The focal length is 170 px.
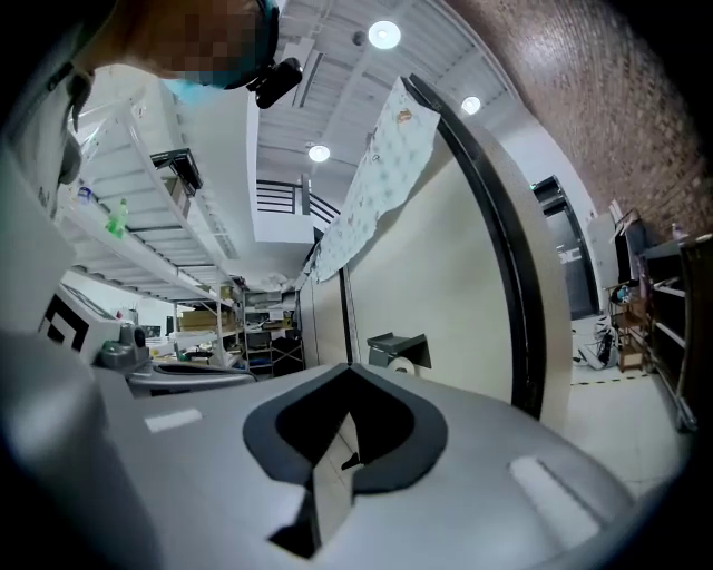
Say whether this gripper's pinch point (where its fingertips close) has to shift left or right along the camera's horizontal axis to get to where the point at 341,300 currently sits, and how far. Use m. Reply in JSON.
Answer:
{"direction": "left", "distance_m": 0.073}

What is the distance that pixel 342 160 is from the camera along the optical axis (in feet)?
14.354

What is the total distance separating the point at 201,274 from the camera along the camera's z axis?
6.301 feet

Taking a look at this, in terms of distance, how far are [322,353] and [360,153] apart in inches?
203.17

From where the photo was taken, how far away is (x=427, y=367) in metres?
0.404

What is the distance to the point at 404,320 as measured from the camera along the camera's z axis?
1.652 ft

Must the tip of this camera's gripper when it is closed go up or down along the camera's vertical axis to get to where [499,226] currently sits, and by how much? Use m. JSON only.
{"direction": "up", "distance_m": 0.146}

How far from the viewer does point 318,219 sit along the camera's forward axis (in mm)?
3476

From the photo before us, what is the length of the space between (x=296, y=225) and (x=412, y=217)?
9.749 ft

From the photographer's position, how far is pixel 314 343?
183.8cm

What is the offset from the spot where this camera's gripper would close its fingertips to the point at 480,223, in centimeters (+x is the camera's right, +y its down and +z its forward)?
(23.1, -15.7, 14.1)

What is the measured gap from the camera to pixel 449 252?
1.064 ft

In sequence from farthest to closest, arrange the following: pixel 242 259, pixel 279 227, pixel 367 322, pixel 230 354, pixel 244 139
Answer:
pixel 242 259 → pixel 279 227 → pixel 230 354 → pixel 244 139 → pixel 367 322

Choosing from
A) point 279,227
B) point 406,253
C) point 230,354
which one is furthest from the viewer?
point 279,227

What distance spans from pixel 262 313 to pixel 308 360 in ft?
5.426

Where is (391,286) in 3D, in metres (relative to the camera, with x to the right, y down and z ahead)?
(0.131, 0.016, 0.574)

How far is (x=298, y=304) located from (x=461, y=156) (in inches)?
112.33

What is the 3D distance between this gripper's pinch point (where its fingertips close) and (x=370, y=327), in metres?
0.717

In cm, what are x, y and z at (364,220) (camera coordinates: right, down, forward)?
(4.7, -25.9, 68.8)

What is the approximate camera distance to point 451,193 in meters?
0.296

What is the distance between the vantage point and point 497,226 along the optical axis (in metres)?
0.224

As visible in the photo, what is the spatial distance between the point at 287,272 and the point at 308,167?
3.221m

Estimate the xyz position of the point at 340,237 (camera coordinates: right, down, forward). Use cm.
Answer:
(-8.7, -28.9, 107.0)

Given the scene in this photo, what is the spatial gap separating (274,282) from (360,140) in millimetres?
4270

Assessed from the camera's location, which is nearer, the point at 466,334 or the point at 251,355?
the point at 466,334

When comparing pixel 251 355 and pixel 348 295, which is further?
pixel 251 355

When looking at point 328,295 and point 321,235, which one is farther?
point 321,235
